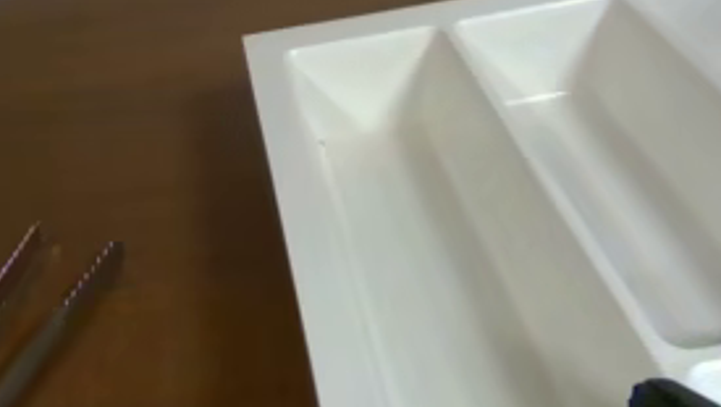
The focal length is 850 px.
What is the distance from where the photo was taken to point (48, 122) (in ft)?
1.48

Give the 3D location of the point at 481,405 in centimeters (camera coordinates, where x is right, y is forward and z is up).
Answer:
(3.8, 30.1, -6.7)

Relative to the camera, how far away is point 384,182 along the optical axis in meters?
0.40

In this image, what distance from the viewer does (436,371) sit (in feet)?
1.03

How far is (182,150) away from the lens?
16.53 inches

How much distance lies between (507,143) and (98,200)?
18.9cm

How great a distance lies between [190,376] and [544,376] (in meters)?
0.12

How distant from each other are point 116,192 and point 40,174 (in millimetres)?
48

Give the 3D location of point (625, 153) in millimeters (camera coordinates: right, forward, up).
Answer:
(115, 400, 23)

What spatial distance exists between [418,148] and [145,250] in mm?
136

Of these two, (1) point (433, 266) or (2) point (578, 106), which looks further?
(2) point (578, 106)

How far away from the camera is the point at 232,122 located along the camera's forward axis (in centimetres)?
43.8

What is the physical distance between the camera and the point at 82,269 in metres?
0.36

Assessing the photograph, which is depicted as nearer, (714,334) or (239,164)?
(714,334)

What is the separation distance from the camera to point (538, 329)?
326mm

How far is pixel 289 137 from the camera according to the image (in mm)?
338

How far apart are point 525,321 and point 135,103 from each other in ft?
0.80

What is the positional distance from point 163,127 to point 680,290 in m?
0.25

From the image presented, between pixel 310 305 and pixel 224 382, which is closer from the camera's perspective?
pixel 310 305

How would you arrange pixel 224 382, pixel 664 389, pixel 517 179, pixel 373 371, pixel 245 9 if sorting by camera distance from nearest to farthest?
pixel 664 389, pixel 373 371, pixel 224 382, pixel 517 179, pixel 245 9

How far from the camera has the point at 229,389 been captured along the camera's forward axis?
0.31 meters

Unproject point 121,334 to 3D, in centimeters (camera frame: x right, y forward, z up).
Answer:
(-9.4, 33.0, -5.2)

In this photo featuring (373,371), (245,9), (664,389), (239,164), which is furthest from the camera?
(245,9)
